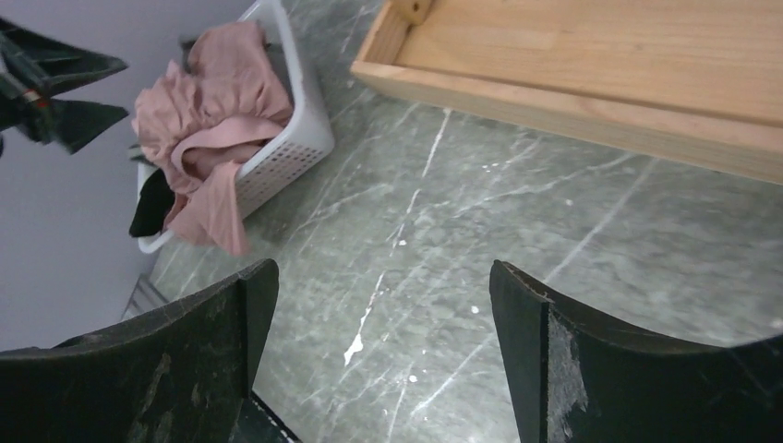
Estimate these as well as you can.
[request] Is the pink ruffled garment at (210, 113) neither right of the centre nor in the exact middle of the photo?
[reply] yes
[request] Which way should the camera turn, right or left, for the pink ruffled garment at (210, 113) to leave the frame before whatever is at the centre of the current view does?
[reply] right
